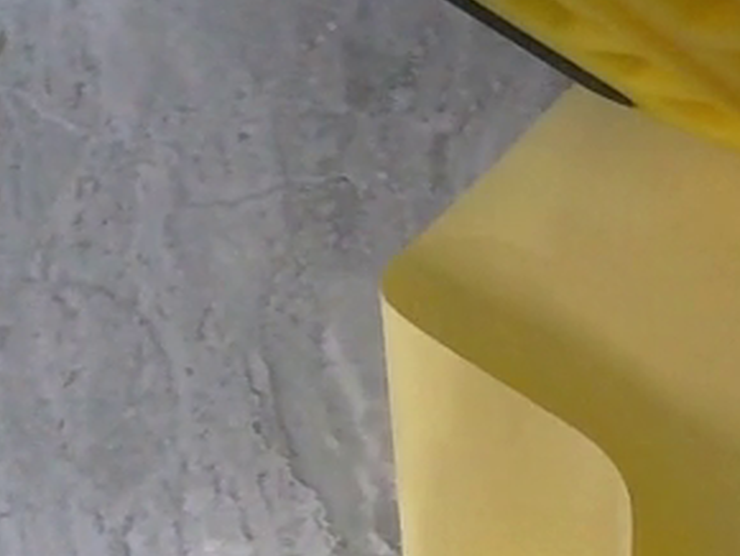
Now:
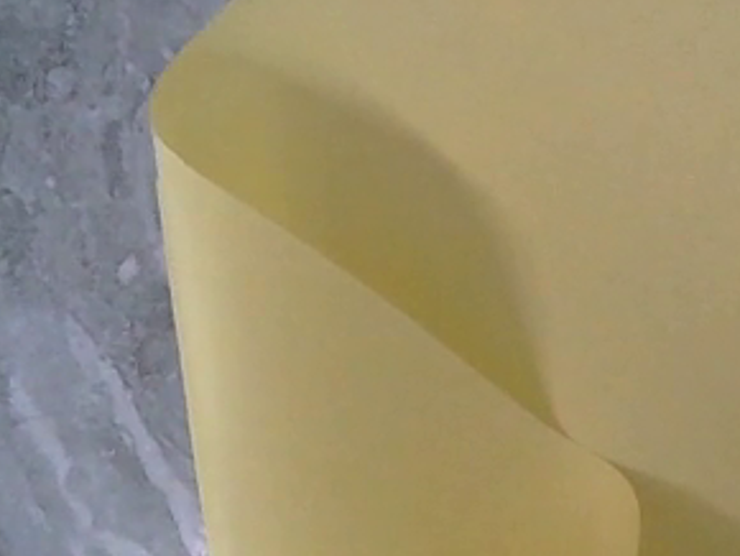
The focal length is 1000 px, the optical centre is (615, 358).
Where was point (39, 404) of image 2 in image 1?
[347, 352]
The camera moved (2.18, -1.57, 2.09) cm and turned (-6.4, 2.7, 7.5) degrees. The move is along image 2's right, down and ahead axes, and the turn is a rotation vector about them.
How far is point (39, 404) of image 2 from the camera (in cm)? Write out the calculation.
In image 1: (347, 352)
Lens distortion: small
With the camera's turn undone = (347, 352) rotated by (6.4, -2.7, -7.5) degrees = (289, 278)
Shift in x = 289 − 39 = 250 px
Pixels from centre = 289 − 615 = -326 px
Depth = (focal length × move right − pixels from centre × move ahead) / shift = (1000 × 2.18 − (-326) × 2.09) / 250 = (2180 − (-681.34)) / 250 = 2861.34 / 250 = 11.4 cm
